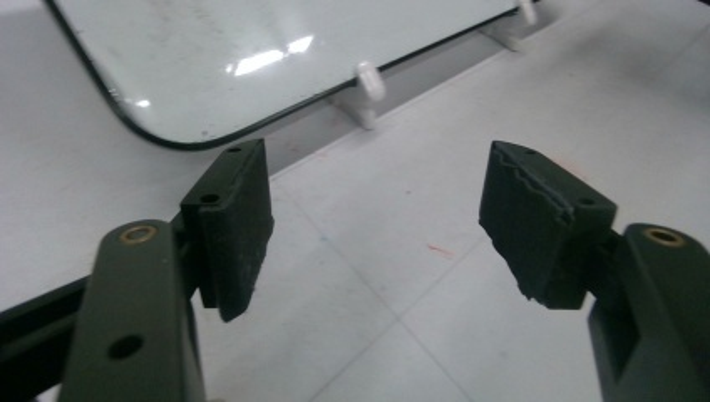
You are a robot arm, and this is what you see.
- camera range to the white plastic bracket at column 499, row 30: 0.30 metres.
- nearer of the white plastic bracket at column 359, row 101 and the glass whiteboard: The glass whiteboard.
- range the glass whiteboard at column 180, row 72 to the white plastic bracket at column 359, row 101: 0.10 metres.
